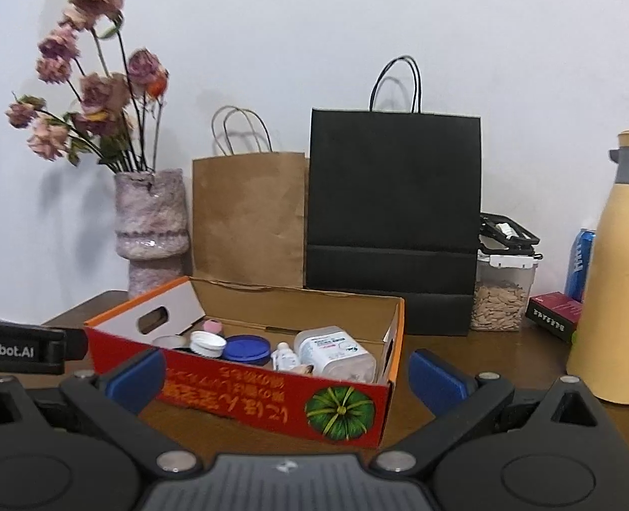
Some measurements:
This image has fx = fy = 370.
Estimate the true distance between the surface at (324, 45) and the surface at (126, 20). Give it in cm.
Answer:
approx. 42.7 cm
Estimate the distance from the camera to the surface at (197, 255). Give it in cm.
Answer:
approx. 62.6 cm
From the camera, how far is the surface at (137, 55) (cm)?
Answer:
approx. 42.9 cm
What is the depth value of the surface at (280, 450) (cm)?
Answer:
approx. 28.1 cm
Can you tell how far the surface at (126, 20) is from the camera (cm)?
Answer:
approx. 59.3 cm
Checking: how far is the surface at (561, 294) from my camera right now (cm)?
Answer:
approx. 57.6 cm
